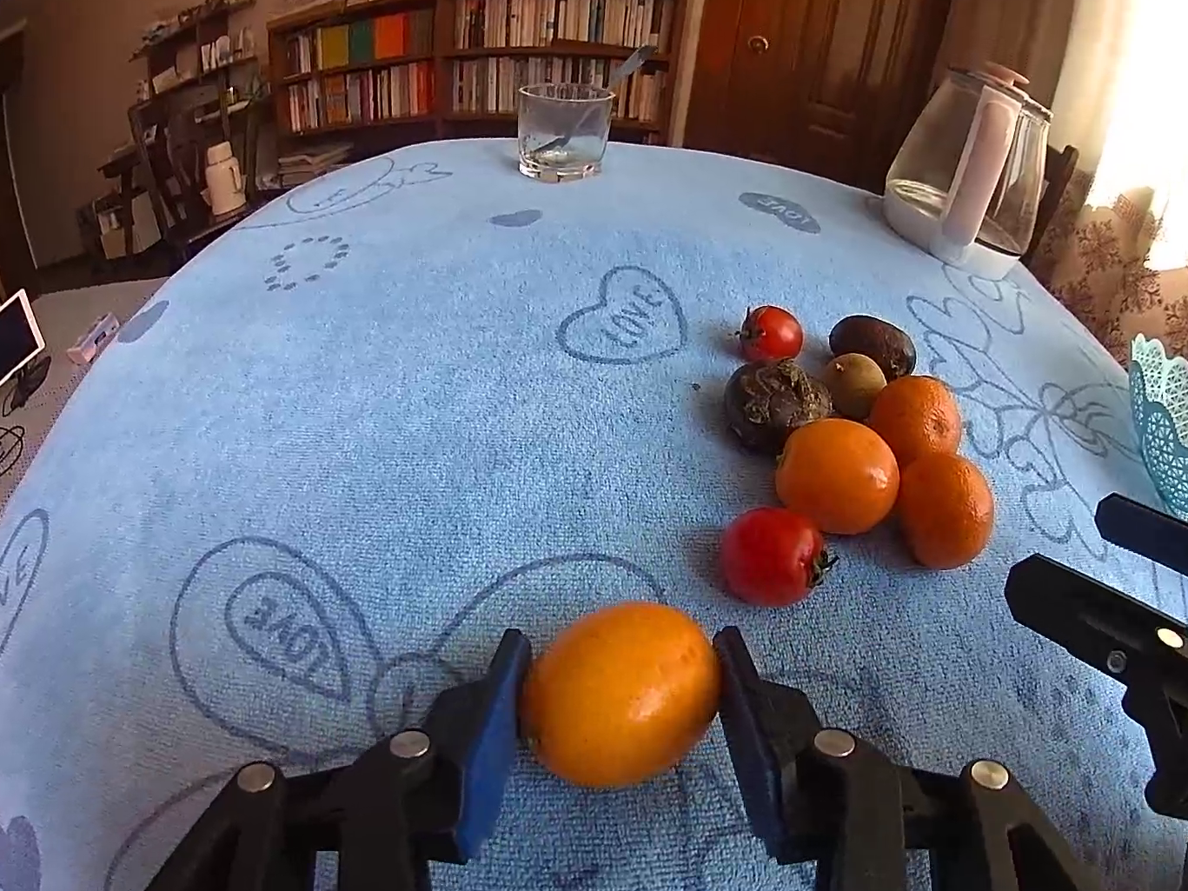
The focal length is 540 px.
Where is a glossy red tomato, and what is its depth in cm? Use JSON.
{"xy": [773, 556], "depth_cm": 13.7}
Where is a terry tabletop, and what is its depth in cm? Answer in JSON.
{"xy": [419, 417], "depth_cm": 18.0}
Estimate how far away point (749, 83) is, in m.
1.414
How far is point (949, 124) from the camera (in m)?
0.318
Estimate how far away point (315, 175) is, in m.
1.601
